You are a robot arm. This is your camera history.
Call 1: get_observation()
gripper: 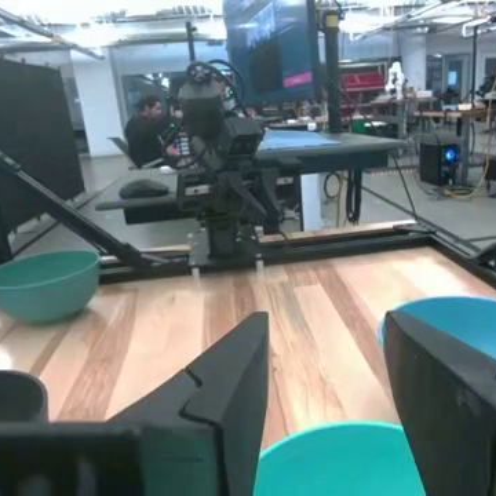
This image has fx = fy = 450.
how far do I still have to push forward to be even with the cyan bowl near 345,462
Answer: 11.7 cm
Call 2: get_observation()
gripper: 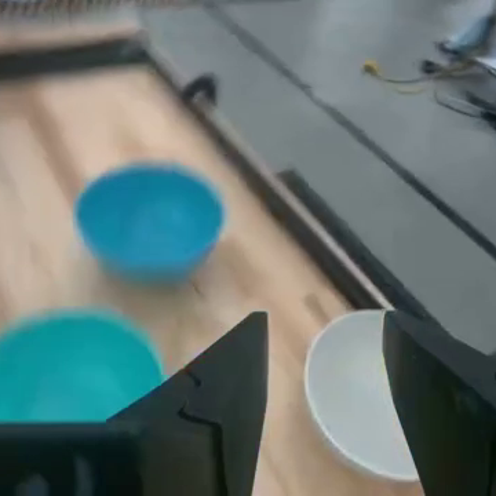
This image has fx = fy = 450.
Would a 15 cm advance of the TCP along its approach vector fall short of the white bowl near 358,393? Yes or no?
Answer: Yes
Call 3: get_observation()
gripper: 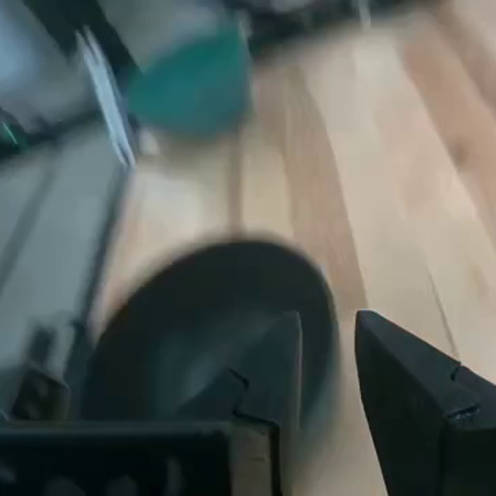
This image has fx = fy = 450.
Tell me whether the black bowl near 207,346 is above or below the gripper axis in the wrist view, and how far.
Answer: Down: 10.5 cm
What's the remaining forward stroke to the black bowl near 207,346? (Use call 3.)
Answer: 15.3 cm
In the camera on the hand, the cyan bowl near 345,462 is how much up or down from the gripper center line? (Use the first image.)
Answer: Down: 16.5 cm
